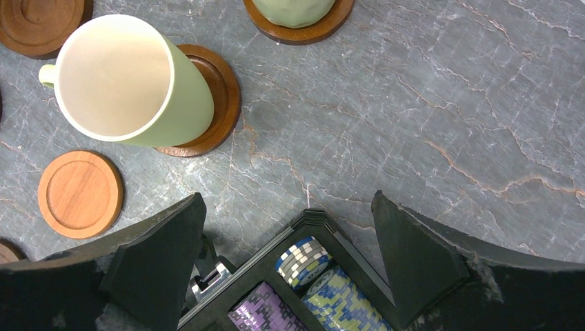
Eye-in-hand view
How far must I push the gripper forward so the fingertips line up with the pale green cup near x=132, y=93, in mm? A rough figure will do. 123 millimetres
Would you need to slide right to line up with the pale green cup near x=132, y=93? Write 1 for yes and 0 for no. 0
